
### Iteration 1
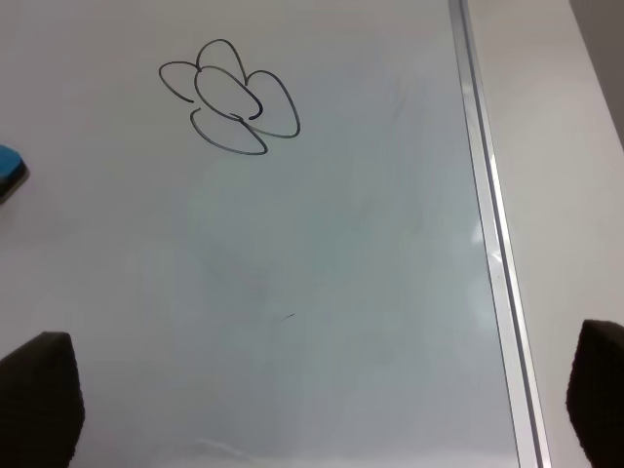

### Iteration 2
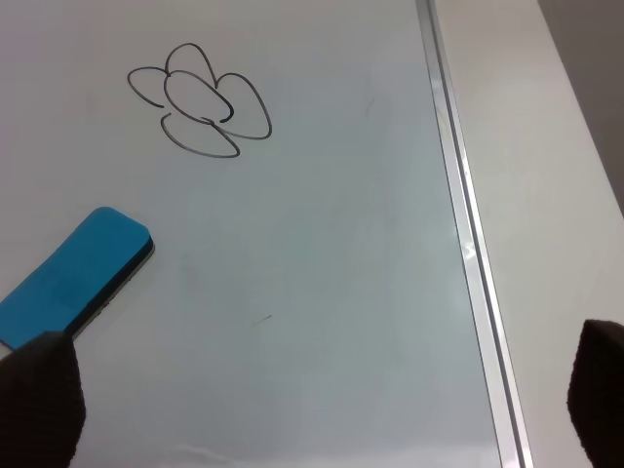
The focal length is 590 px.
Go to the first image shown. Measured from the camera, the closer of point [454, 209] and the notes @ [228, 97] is point [454, 209].
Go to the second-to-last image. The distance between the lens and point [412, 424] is 37.1 cm.
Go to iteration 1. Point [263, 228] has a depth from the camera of 45.9 cm.
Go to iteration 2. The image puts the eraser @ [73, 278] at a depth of 40.7 cm.
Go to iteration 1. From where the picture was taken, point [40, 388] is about 10.2 cm away.
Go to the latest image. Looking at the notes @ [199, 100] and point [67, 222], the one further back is the notes @ [199, 100].
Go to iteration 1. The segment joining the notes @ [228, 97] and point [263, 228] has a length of 15.9 cm.
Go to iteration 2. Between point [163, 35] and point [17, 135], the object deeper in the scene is point [163, 35].
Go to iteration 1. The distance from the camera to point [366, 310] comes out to 41.9 cm.
